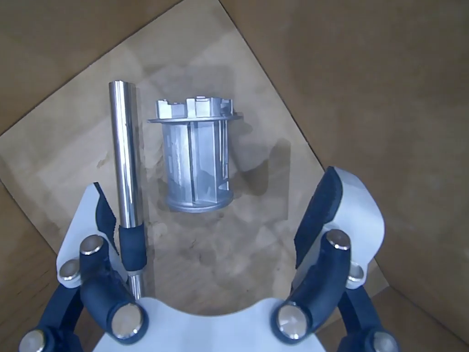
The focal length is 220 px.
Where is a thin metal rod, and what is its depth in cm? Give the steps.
Location: (123, 105)
Edges: (121, 81), (132, 227)
Apparent size = sqrt((132 - 121)^2 + (227 - 81)^2) = 146 px
True size: about 10.3 cm
Distance from the camera = focal length * true size / apparent size = 220 * 10.3 / 146 = 15.5 cm
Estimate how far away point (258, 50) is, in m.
0.157
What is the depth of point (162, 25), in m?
0.164
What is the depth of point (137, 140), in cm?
16.8
